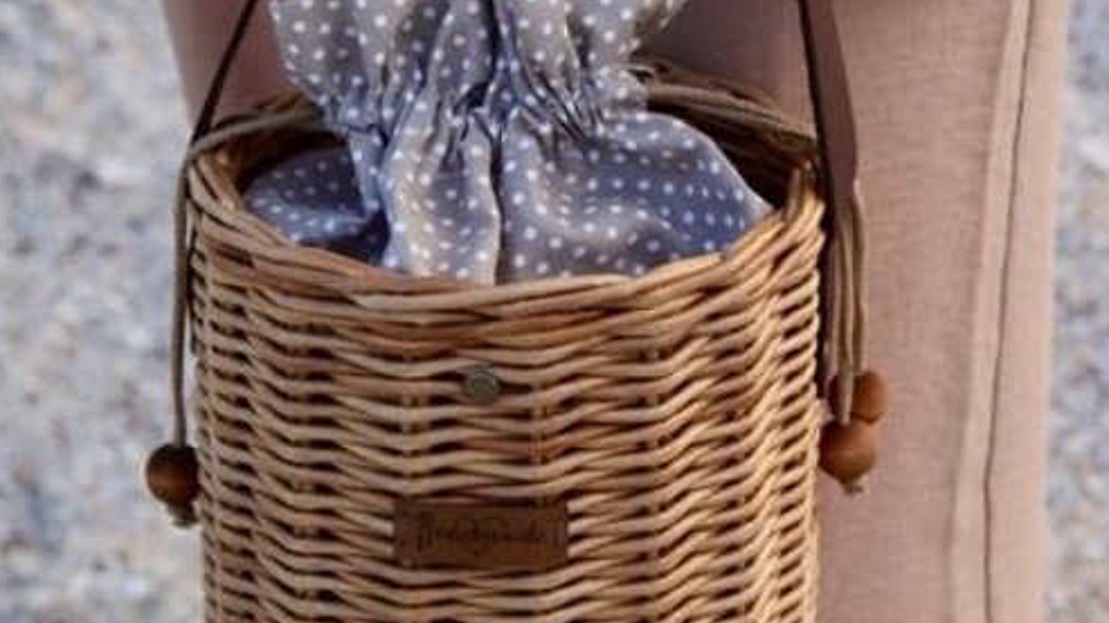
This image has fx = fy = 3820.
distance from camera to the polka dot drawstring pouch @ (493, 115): 124 cm.
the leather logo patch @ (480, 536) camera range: 116 cm.
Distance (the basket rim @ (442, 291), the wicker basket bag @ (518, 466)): 6 cm.
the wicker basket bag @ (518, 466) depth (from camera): 115 cm.
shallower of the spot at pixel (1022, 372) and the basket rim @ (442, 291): The basket rim @ (442, 291).
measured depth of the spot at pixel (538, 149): 122 cm.
